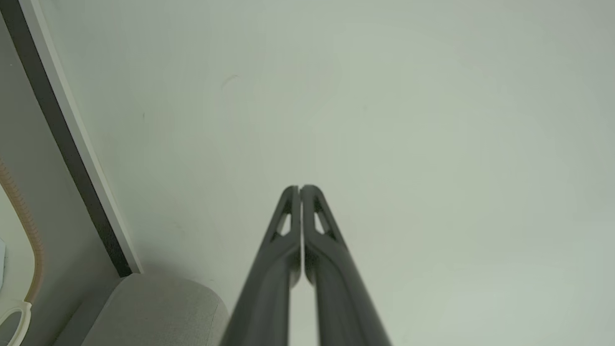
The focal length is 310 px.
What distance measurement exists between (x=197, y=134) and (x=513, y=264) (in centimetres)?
84.2

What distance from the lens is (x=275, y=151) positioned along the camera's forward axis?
2.018 feet

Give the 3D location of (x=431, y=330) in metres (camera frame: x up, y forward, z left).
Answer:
(-0.499, 0.973, -0.391)

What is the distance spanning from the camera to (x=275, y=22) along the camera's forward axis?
483 mm

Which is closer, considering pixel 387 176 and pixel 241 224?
pixel 387 176

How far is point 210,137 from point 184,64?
14.5 centimetres

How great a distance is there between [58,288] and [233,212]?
1.326ft

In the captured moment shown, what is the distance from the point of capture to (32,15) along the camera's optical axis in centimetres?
45.6

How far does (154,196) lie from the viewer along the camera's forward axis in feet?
2.231

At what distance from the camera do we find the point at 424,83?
54.4cm

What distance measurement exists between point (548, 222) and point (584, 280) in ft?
0.948

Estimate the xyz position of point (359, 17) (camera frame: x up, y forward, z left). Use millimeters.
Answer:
(247, 482, -81)

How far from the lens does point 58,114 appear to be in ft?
1.824

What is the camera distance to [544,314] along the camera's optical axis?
0.924 meters

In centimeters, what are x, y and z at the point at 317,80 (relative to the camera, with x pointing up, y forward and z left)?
(16.4, 53.5, -1.6)

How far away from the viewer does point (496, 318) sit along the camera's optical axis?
935 millimetres

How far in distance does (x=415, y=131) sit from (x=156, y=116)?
19.72 inches

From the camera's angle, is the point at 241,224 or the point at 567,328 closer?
the point at 241,224

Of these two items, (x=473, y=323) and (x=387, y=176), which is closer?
(x=387, y=176)

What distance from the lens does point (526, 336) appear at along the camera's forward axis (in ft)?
3.262

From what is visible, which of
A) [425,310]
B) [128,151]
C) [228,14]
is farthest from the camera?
[425,310]

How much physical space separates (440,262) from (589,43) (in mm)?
552

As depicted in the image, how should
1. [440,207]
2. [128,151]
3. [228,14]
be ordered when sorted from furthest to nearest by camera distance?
[440,207] → [128,151] → [228,14]
